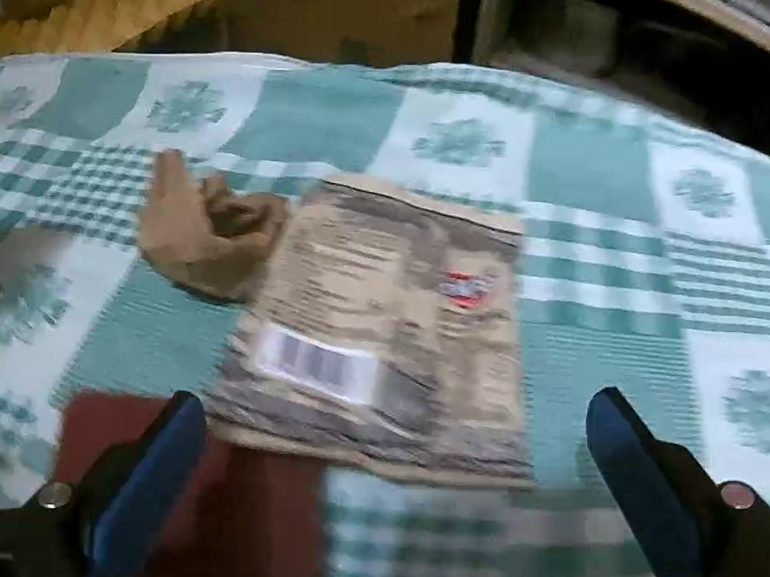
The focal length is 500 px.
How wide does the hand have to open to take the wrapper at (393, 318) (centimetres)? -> 8.8 cm
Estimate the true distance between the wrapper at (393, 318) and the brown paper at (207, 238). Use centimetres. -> 6.6 cm
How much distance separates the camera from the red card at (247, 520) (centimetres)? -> 11.7 cm
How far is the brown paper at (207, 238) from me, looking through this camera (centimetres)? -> 15.5 cm
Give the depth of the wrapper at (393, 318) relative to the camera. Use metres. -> 0.156 m
